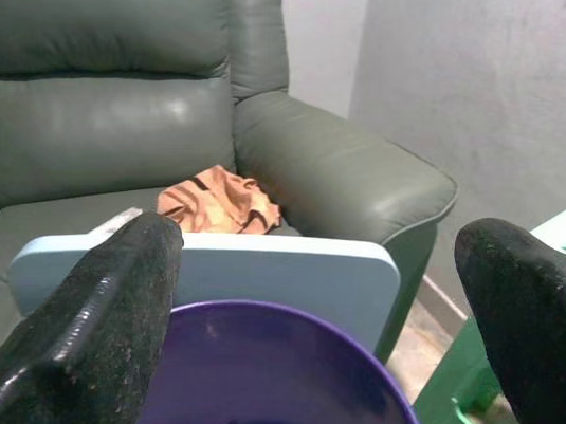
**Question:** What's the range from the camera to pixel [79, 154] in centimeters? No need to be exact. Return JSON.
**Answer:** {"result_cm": 88}

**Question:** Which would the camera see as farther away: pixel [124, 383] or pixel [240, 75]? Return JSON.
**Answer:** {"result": "pixel [240, 75]"}

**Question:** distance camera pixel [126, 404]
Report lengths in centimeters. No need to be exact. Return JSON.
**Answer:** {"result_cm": 7}

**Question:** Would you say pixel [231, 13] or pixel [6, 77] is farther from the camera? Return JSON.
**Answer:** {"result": "pixel [231, 13]"}

